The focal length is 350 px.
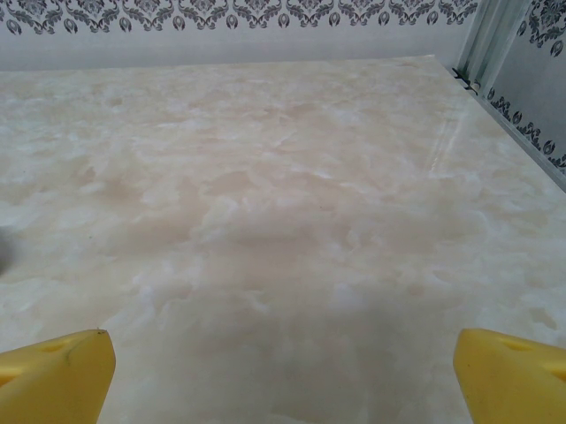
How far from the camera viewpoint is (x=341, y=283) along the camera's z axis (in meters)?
0.21

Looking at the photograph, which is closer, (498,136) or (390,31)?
(498,136)

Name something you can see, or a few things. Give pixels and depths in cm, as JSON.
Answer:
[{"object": "post", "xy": [491, 35], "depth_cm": 41.2}]

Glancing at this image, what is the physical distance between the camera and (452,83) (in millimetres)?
386

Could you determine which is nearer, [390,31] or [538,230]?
[538,230]

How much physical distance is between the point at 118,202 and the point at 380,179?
7.77 inches

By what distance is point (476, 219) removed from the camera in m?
0.24

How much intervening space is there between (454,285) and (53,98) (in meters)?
0.40

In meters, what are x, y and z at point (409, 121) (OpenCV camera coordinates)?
(0.120, -0.090, 0.330)

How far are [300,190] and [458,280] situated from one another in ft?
0.40

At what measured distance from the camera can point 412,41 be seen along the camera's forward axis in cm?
43.2

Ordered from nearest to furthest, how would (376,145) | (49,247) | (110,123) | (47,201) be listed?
(49,247), (47,201), (376,145), (110,123)

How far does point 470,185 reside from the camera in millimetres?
268

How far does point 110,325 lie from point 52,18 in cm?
37.1

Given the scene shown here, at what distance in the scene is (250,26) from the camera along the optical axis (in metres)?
0.40

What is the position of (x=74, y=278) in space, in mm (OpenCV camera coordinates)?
(-124, 38, 206)

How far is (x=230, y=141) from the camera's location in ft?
1.00

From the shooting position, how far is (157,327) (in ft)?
0.61
